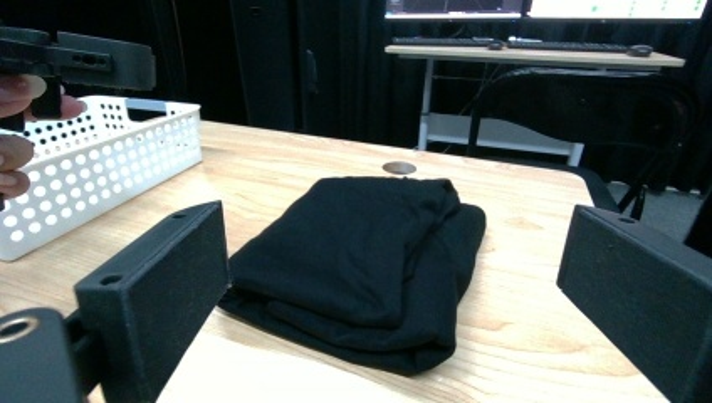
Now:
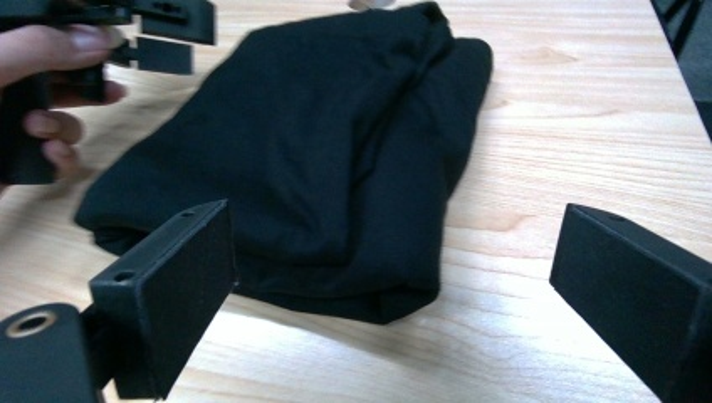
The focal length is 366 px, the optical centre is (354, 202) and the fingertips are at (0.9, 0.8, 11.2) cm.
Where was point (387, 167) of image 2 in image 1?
[422, 275]
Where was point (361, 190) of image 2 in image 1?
[406, 286]
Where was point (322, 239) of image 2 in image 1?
[385, 310]
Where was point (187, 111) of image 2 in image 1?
[281, 224]
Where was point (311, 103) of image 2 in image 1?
[367, 231]
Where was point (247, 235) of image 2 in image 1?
[335, 304]
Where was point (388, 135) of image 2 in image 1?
[422, 257]
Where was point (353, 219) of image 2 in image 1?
[403, 301]
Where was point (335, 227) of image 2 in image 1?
[393, 304]
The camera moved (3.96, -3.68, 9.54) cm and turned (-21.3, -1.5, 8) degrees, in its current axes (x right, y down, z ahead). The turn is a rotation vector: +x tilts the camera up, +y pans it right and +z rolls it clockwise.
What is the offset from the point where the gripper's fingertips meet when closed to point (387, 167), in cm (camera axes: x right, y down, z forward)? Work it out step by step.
Match in image 1: (422, 275)
Lens distortion: small
Corrected for the turn = (422, 275) rotated by (21.3, 1.5, -8) degrees = (432, 127)
Parallax in x = 432 − 387 = 45 px
Pixels from centre = 432 − 354 = 78 px
Depth = (focal length × move right − pixels from centre × move ahead) / parallax = (366 × 3.96 − 78 × 9.54) / 45 = (1449.36 − 744.12) / 45 = 705.24 / 45 = 15.7 cm
Right of the camera = (x − centre x) × depth / focal length = (387 − 354) × 15.7 / 366 = 1.4 cm
Down from the camera = (y − centre y) × depth / focal length = (167 − 202) × 15.7 / 366 = -1.5 cm
From the fingertips = (right, down, depth) − fingertips = (1.4, -1.5, 15.7) − (0.9, 0.8, 11.2) = (0.5, -2.3, 4.5) cm
Between the fingers? no
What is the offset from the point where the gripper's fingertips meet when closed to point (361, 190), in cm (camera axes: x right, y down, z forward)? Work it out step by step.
Match in image 1: (406, 286)
Lens distortion: small
Corrected for the turn = (406, 286) rotated by (21.3, 1.5, -8) degrees = (417, 140)
Parallax in x = 417 − 361 = 56 px
Pixels from centre = 417 − 354 = 63 px
Depth = (focal length × move right − pixels from centre × move ahead) / parallax = (366 × 3.96 − 63 × 9.54) / 56 = (1449.36 − 601.02) / 56 = 848.34 / 56 = 15.1 cm
Right of the camera = (x − centre x) × depth / focal length = (361 − 354) × 15.1 / 366 = 0.3 cm
Down from the camera = (y − centre y) × depth / focal length = (190 − 202) × 15.1 / 366 = -0.5 cm
From the fingertips = (right, down, depth) − fingertips = (0.3, -0.5, 15.1) − (0.9, 0.8, 11.2) = (-0.6, -1.3, 3.9) cm
Between the fingers? no
